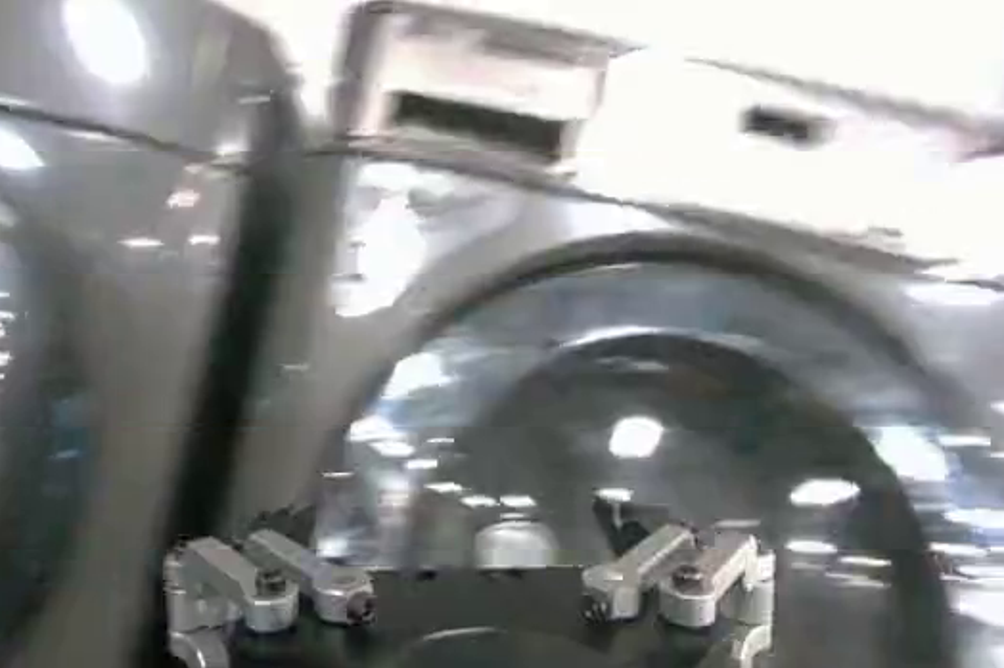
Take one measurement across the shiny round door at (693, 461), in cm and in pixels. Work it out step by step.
True size ≈ 41.6 cm
Endpoints: (394, 366), (962, 547)
Size in the image = √((962 − 394)² + (547 − 366)²) = 596 px
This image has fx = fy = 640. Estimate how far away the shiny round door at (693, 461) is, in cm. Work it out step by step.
Depth = focal length × true size / size in the image = 640 × 41.6 / 596 = 44.7 cm
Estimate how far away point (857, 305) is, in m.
0.460
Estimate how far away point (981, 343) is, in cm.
48.2
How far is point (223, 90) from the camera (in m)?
0.472
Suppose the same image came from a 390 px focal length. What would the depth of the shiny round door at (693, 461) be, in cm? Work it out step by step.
Depth = focal length × true size / size in the image = 390 × 41.6 / 596 = 27.2 cm
